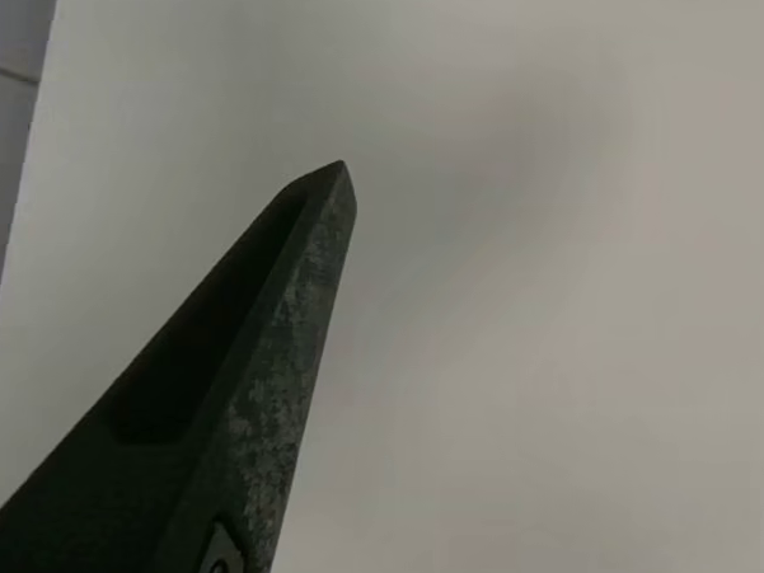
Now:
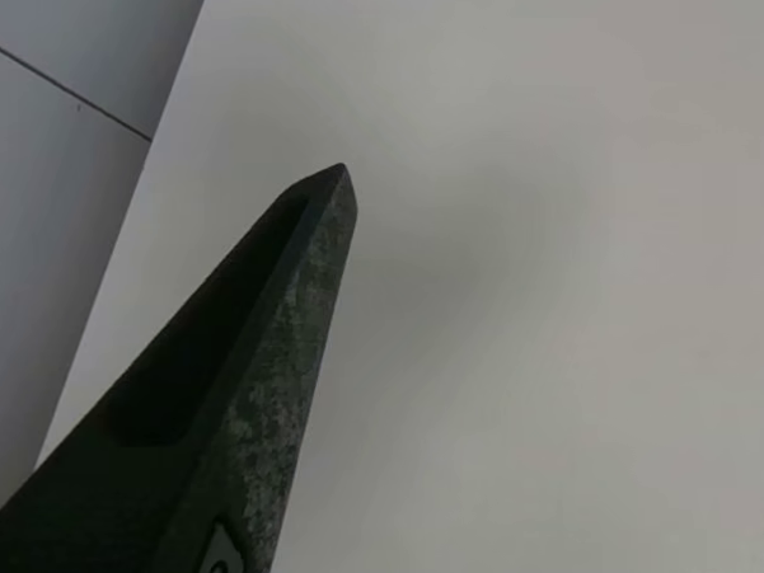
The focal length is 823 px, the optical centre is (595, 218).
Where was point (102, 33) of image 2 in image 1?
out of view
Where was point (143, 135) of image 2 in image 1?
[27, 79]
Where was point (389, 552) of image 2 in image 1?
[332, 509]
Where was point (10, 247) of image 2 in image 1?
out of view
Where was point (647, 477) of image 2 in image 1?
[593, 417]
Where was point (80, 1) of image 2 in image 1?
out of view
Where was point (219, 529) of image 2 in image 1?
on the gripper
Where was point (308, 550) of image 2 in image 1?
hidden
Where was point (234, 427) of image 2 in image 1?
on the gripper
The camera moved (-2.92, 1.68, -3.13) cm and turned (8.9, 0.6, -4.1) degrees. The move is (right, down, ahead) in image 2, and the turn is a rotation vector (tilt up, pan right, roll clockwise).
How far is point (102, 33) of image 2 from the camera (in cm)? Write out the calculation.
Match in image 1: out of view, so can't triangulate
Depth ≈ 35.0 cm
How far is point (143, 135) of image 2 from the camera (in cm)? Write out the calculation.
Match in image 1: (27, 79)
Lens distortion: too large to triangulate
Depth ≈ 38.4 cm
